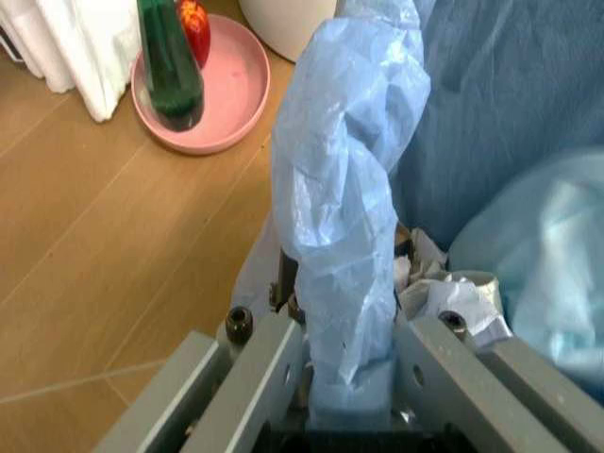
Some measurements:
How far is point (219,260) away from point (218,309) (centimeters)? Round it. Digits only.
5
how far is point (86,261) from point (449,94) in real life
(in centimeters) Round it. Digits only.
43
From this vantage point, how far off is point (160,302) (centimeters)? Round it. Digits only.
39
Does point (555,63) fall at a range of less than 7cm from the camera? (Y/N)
N
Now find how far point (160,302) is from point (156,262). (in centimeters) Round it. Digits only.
4
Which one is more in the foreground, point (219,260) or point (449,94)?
point (449,94)
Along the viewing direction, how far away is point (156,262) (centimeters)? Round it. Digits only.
40
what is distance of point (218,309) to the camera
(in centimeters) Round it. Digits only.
39
